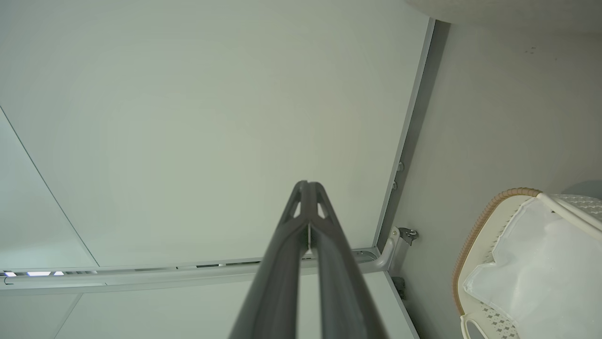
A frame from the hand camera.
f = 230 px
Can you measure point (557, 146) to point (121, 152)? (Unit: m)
approximately 1.071m
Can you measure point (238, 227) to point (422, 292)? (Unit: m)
approximately 0.726m
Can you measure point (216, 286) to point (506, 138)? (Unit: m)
approximately 1.026m
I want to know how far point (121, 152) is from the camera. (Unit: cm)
approximately 69.3cm
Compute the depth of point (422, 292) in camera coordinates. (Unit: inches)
approximately 32.2in
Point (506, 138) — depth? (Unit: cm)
approximately 50.0cm
